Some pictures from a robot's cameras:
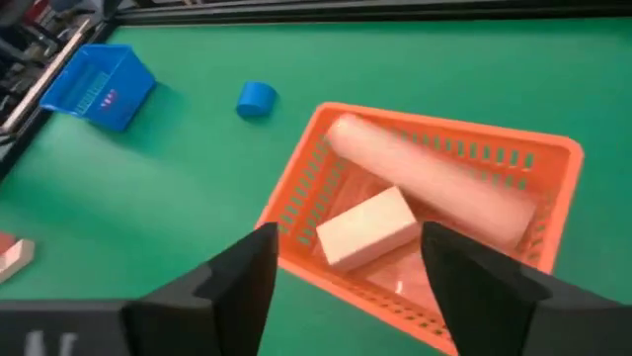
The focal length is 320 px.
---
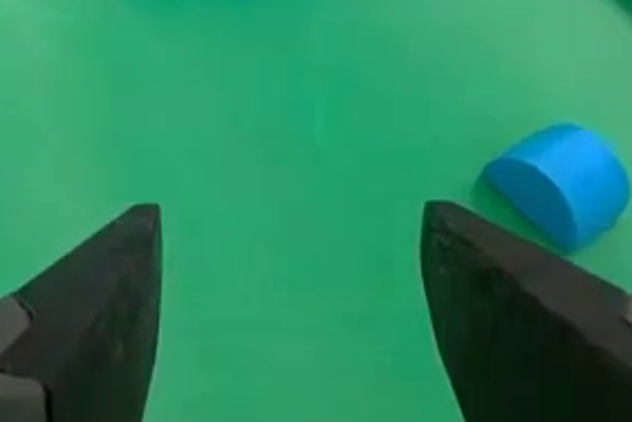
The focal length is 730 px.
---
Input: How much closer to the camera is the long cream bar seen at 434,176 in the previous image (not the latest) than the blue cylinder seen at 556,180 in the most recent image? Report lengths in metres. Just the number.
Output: 0.034
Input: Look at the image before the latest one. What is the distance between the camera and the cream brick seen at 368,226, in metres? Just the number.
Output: 0.195
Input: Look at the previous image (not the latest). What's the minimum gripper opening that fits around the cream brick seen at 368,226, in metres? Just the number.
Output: 0.033
